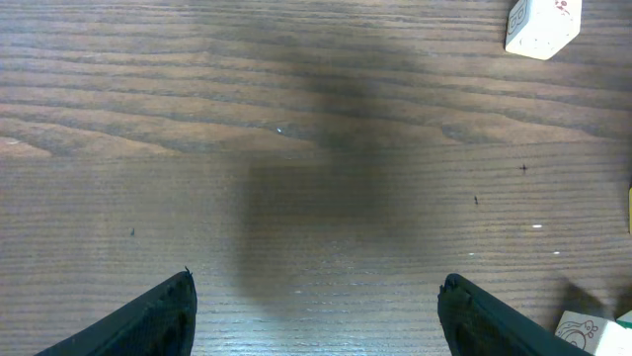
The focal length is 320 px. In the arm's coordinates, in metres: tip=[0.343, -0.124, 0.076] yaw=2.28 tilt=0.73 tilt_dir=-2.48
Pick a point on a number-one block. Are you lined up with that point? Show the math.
Number-one block: at (543, 24)
Where the gripper would land if lowered vertically: (309, 281)
Error right in the picture ~ 0.137 m
Error up in the picture ~ 0.149 m
Picture right, in the arm's axes = (cos(yaw), sin(yaw)) = (cos(2.28), sin(2.28)) = (-0.651, 0.759)
Picture up, in the arm's axes = (-sin(yaw), cos(yaw)) = (-0.759, -0.651)
Move = error right * picture right + error up * picture up = 0.137 * (-0.651, 0.759) + 0.149 * (-0.759, -0.651) = (-0.202, 0.007) m
Goal = tip + move = (0.343, -0.124) + (-0.202, 0.007) = (0.141, -0.117) m
Distance to move = sqrt((-0.202)**2 + 0.007**2) = 0.202 m
Lined up (within 0.02 m)? 0.202 >= 0.02, so no
